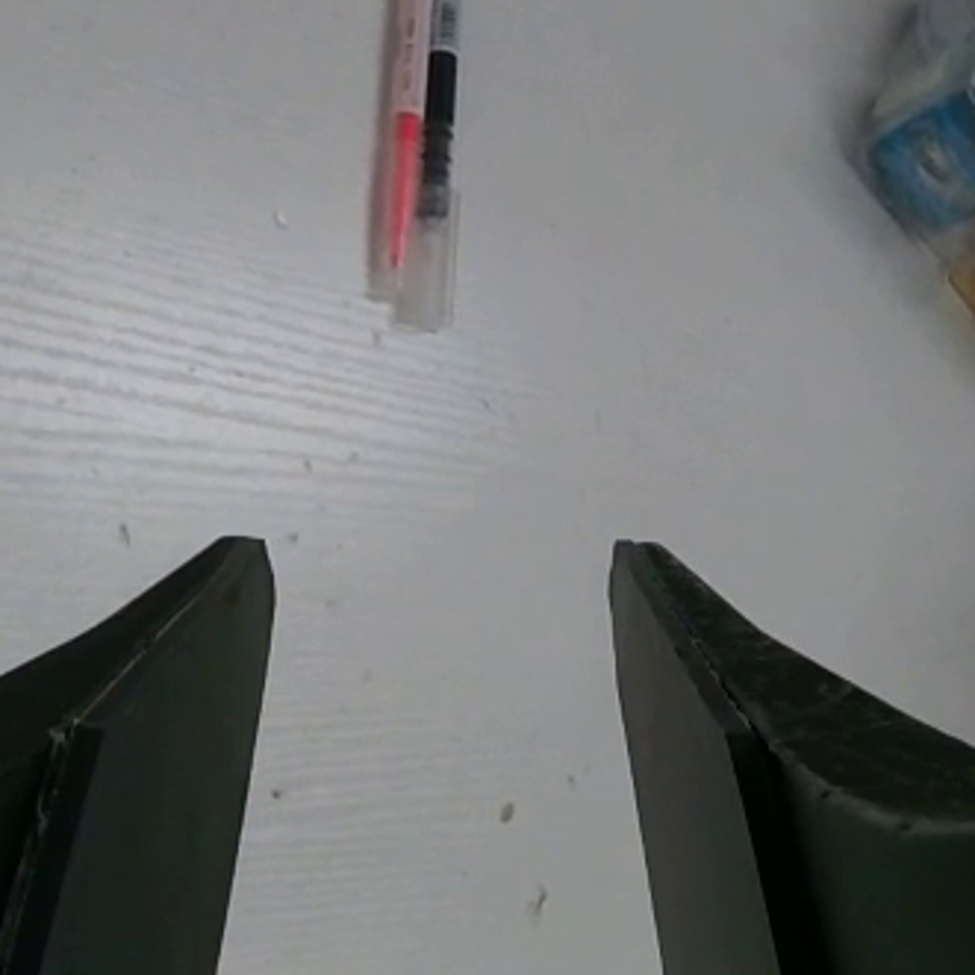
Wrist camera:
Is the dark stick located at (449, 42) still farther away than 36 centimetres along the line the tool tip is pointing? No
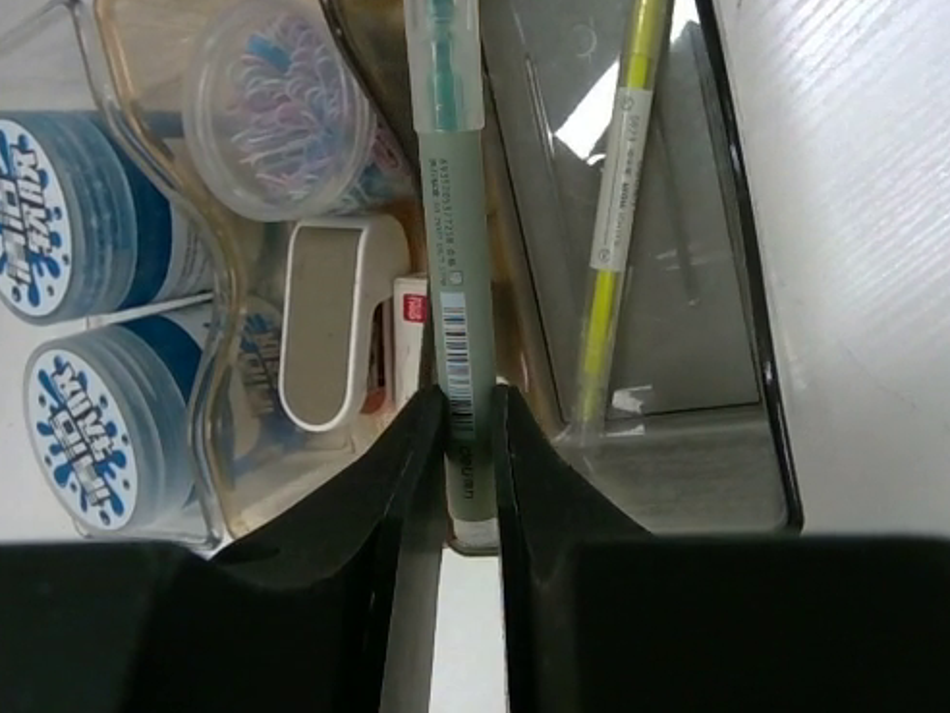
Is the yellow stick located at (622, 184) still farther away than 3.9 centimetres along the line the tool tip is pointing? Yes
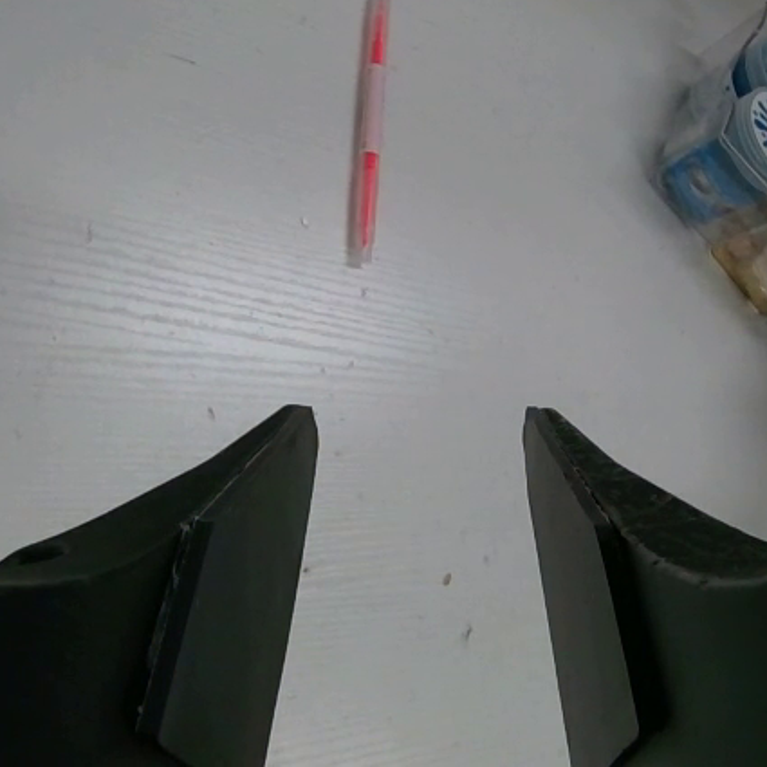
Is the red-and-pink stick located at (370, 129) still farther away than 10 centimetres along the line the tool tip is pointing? Yes
